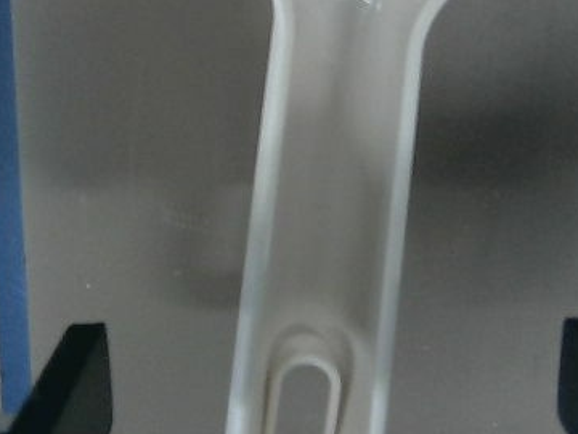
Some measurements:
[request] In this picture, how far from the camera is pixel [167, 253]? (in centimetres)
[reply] around 23.3 cm
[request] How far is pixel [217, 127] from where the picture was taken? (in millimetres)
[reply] around 221 mm
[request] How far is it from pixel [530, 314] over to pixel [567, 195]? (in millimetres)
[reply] around 40 mm
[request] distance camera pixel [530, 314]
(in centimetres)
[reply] around 24.3 cm
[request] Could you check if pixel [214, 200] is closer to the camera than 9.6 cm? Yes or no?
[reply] no
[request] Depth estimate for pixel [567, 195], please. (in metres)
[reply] around 0.231 m
